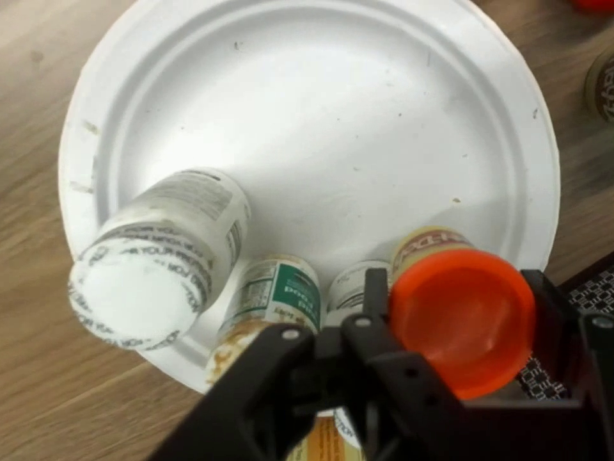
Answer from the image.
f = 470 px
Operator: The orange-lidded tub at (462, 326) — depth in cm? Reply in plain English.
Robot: Its depth is about 15 centimetres.
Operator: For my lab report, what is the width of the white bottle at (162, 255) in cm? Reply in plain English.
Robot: The white bottle at (162, 255): about 4 centimetres.
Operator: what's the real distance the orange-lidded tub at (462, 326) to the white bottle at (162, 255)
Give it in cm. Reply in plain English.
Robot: Estimated: 10 centimetres.
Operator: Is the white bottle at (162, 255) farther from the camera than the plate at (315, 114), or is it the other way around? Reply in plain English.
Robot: The plate is further.
